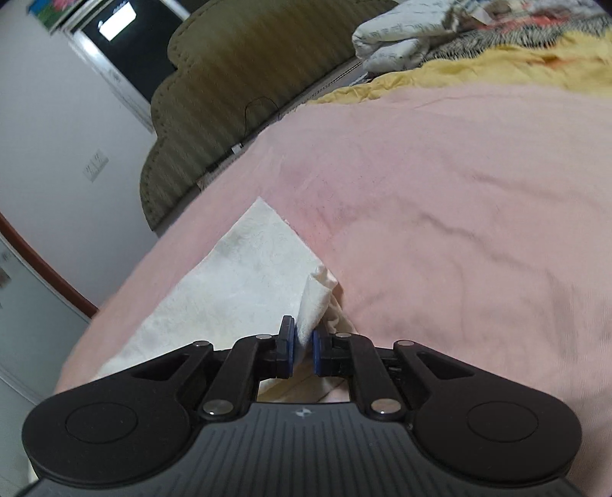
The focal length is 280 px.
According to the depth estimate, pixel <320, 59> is 1.34 m from the camera.
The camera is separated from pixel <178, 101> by 1.23 m.
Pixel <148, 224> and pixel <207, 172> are 0.46 m apart.
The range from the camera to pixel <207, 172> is 1.40 m.
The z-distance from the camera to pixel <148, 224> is 1.46 m.
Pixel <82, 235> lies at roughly 1.37 m from the camera.
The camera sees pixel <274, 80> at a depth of 1.33 m.
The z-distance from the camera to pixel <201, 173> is 1.43 m.
